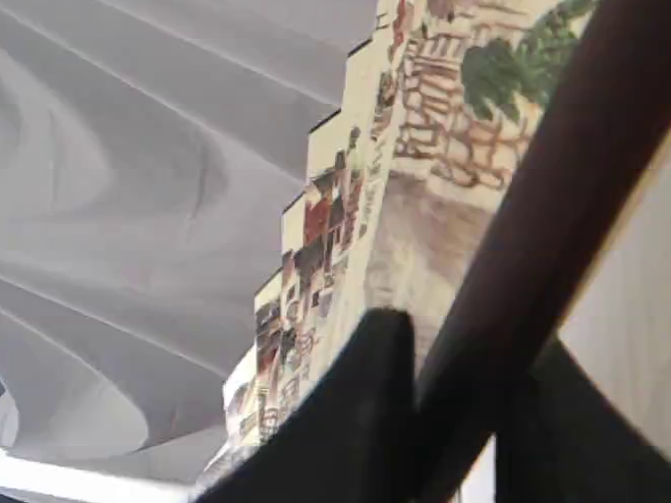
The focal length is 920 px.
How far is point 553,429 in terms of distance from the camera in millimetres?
85

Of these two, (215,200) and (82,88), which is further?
(215,200)

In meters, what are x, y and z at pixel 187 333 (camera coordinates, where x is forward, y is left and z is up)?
(2.428, 0.367, -0.203)

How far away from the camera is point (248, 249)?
206.6cm

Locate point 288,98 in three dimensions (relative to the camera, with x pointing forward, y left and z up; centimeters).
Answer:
(162.8, 8.3, 27.0)

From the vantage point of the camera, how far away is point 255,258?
209.2 centimetres

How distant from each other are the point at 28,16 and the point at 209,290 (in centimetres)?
82.9

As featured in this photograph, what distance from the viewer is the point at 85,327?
8.121 ft

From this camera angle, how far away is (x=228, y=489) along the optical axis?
7.7 cm

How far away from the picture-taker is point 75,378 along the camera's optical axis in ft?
8.85

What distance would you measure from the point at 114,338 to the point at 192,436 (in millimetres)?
490

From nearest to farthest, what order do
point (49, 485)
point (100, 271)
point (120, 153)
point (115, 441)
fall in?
1. point (49, 485)
2. point (120, 153)
3. point (100, 271)
4. point (115, 441)

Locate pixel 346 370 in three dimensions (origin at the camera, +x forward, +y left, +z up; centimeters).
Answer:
(9.9, -0.1, -1.2)

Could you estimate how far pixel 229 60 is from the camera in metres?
1.58

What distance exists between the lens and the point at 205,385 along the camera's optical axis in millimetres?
2605

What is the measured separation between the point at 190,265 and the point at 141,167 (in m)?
0.34

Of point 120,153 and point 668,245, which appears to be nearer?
point 668,245

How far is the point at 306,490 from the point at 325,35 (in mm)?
1474

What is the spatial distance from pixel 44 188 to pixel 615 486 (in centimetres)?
204.0

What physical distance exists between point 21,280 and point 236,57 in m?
1.05

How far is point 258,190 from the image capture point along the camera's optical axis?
74.36 inches

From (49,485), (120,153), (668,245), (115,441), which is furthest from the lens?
(115,441)

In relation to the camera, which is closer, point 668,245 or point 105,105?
point 668,245
